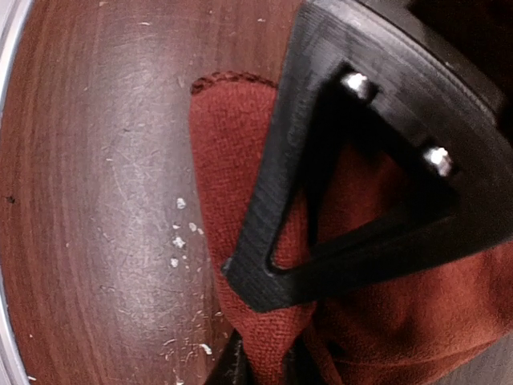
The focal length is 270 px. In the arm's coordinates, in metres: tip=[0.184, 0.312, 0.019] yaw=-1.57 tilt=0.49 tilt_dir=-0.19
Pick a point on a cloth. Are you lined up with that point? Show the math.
Cloth: at (405, 330)
Where the gripper would land: (262, 326)
Offset right in the picture: about 0.060 m
Offset up in the picture: about -0.006 m
Picture right, in the arm's axes = (cos(yaw), sin(yaw)) = (cos(-1.57), sin(-1.57)) = (0.001, -1.000)
Picture up, in the arm's axes = (-sin(yaw), cos(yaw)) = (1.000, 0.001)
Move = offset right * picture right + offset up * picture up = 0.060 * (0.001, -1.000) + (-0.006) * (1.000, 0.001) = (-0.006, -0.060) m
New position = tip + move = (0.184, 0.312) + (-0.006, -0.060) = (0.178, 0.252) m
Distance to move = sqrt((-0.006)^2 + (-0.060)^2) = 0.060 m
Lined up (within 0.02 m)? 0.060 >= 0.02, so no
